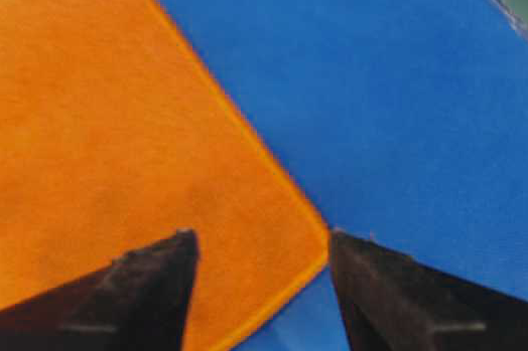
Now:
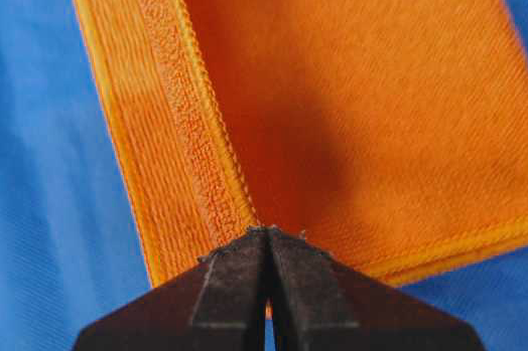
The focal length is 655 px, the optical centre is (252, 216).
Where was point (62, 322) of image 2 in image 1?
out of view
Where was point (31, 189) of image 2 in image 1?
out of view
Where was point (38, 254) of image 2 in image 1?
out of view
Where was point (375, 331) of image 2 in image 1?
on the gripper
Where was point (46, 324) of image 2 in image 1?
out of view
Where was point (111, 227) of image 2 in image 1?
out of view
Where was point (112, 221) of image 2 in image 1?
out of view
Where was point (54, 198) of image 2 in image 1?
out of view
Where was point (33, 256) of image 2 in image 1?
out of view
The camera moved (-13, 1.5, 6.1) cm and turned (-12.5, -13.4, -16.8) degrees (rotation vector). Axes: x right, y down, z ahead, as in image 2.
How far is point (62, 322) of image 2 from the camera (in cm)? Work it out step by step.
Same point in image 1: out of view, so can't triangulate
Estimated depth ≈ 23.4 cm
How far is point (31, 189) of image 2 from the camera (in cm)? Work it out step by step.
Same point in image 1: out of view, so can't triangulate
Estimated depth ≈ 24.7 cm
